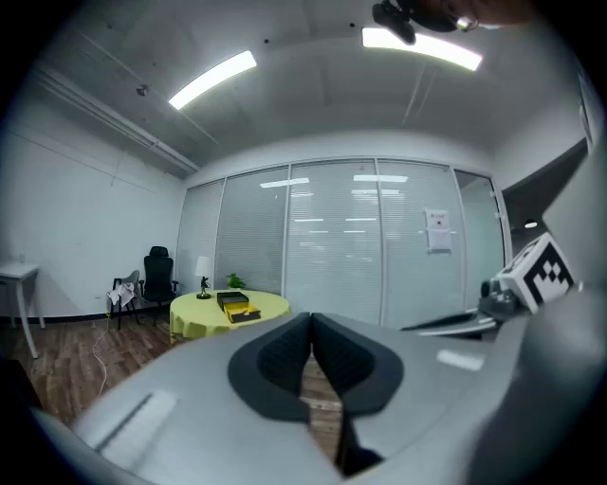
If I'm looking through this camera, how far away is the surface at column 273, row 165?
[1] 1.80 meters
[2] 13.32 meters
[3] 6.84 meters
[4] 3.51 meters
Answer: 1
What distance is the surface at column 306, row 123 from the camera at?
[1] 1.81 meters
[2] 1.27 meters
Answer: 1
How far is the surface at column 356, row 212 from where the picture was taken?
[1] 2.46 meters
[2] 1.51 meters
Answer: 2
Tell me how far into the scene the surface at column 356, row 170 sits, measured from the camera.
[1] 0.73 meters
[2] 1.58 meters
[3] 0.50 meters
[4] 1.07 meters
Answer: 2
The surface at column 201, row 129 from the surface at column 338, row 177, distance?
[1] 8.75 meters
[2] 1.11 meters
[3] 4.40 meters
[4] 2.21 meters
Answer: 4
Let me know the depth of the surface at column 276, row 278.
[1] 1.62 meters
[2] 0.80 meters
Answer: 1
